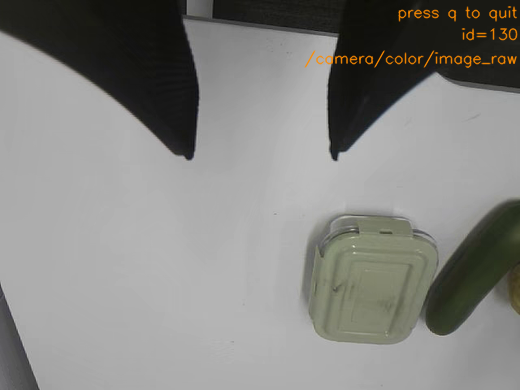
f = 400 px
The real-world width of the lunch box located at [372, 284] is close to 106 millimetres.
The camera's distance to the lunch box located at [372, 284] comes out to 363 millimetres.
